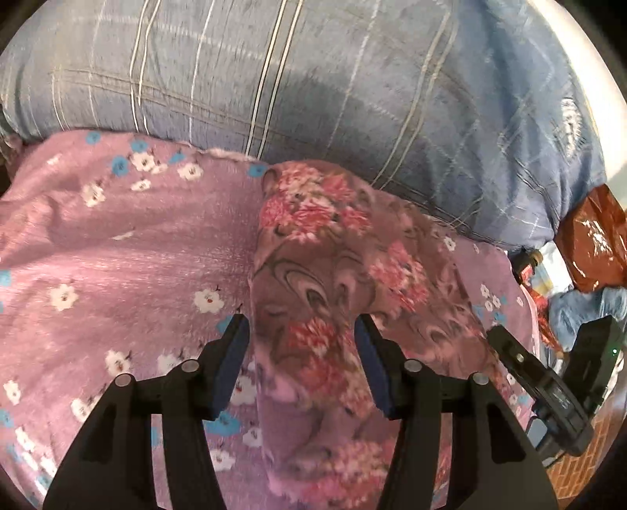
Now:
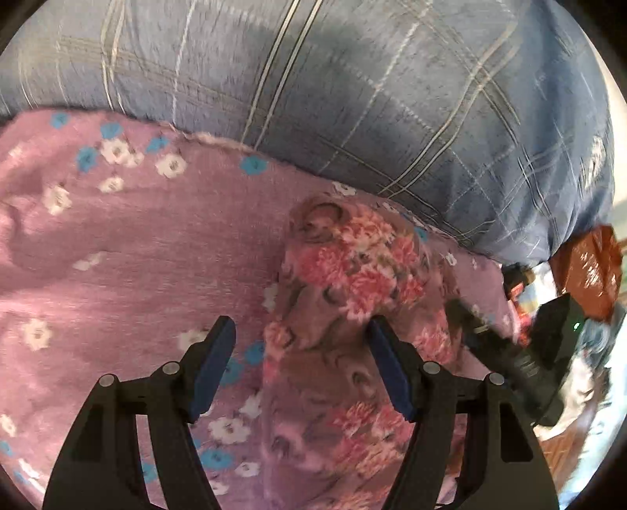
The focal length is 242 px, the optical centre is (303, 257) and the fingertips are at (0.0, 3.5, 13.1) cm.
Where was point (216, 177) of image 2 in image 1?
[227, 180]
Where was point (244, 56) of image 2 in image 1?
[242, 82]
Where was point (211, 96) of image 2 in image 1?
[219, 115]
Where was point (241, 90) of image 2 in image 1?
[242, 109]
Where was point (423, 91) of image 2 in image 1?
[385, 89]
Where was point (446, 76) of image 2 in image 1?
[401, 72]
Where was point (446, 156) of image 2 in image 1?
[419, 141]
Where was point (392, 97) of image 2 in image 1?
[360, 98]
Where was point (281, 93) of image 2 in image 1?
[273, 108]
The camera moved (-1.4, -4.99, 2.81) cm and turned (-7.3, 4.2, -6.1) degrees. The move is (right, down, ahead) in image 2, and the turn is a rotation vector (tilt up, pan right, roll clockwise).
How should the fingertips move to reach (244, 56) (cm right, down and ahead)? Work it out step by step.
In image 1: (242, 82)
Lens distortion: large, but it mostly cancels out here
With the camera's turn undone = (242, 82) rotated by (7.3, -4.2, 6.1) degrees = (238, 18)
Parallax in y = 18 - 56 = -38 px
Pixels from centre = 18 - 257 = -239 px
Depth = (focal length * move down - pixels from centre * move ahead) / parallax = (242 * (-4.99) - (-239) * 2.81) / (-38) = (-1207.58 - (-671.59)) / (-38) = -535.99 / (-38) = 14.1 cm
Right of the camera ~ -4.8 cm
Down from the camera ~ -16.2 cm
Offset = (right, down, depth) - fingertips = (-4.8, -16.2, 14.1) - (0.0, 3.5, 13.1) = (-4.8, -19.7, 1.0) cm
Between the fingers? no
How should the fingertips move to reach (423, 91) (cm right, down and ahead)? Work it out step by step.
In image 1: (385, 89)
Lens distortion: large, but it mostly cancels out here
With the camera's turn undone = (385, 89) rotated by (7.3, -4.2, 6.1) degrees = (393, 54)
Parallax in y = 54 - 91 = -37 px
Pixels from centre = 54 - 257 = -203 px
Depth = (focal length * move down - pixels from centre * move ahead) / parallax = (242 * (-4.99) - (-203) * 2.81) / (-37) = (-1207.58 - (-570.43)) / (-37) = -637.15 / (-37) = 17.2 cm
Right of the camera ~ 11.6 cm
Down from the camera ~ -16.0 cm
Offset = (right, down, depth) - fingertips = (11.6, -16.0, 17.2) - (0.0, 3.5, 13.1) = (11.6, -19.5, 4.1) cm
Between the fingers? no
